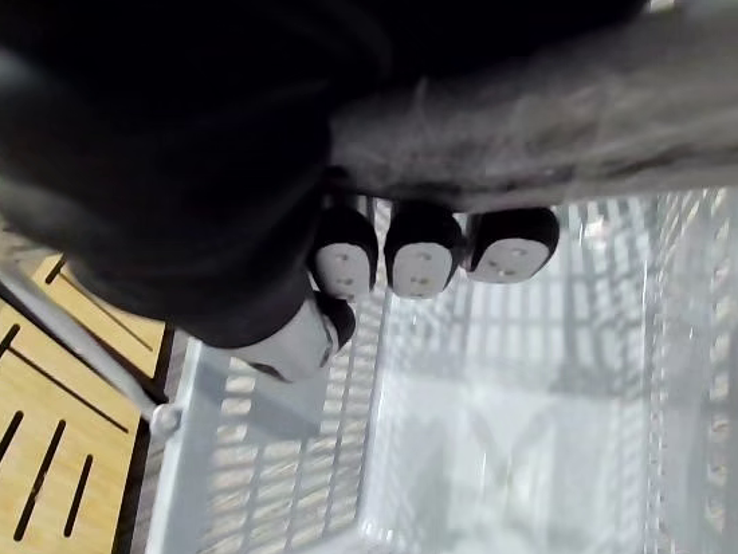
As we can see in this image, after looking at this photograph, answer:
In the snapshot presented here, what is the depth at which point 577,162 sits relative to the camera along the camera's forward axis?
0.07 meters

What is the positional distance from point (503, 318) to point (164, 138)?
0.32 m

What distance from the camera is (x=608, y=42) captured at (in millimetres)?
57

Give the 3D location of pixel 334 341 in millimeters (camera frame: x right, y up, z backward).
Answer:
(-9, -18, -110)

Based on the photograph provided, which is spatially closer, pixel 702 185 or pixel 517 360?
pixel 702 185

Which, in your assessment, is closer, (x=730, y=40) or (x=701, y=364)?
(x=730, y=40)

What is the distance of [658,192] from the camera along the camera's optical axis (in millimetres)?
73

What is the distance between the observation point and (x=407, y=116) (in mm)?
67

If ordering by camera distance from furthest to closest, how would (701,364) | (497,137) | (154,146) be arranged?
(701,364) > (497,137) > (154,146)

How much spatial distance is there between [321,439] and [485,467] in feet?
0.42

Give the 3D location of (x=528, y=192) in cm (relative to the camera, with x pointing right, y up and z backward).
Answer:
(2.9, 1.5, -7.7)

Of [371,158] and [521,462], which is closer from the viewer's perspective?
[371,158]

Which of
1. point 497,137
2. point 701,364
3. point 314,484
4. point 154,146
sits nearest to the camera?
point 154,146

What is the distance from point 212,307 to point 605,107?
67 millimetres

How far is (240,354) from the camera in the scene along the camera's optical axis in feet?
0.29

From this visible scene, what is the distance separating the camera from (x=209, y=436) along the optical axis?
189 millimetres

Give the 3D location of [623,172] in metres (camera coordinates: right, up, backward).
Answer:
(0.041, 0.017, -0.070)

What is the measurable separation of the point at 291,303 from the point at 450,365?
0.28 metres

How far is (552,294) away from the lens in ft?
1.05

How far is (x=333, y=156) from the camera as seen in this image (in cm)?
7.4

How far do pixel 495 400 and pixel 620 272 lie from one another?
130 millimetres

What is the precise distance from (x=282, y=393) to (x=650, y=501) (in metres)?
0.23

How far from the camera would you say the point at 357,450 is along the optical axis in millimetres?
328
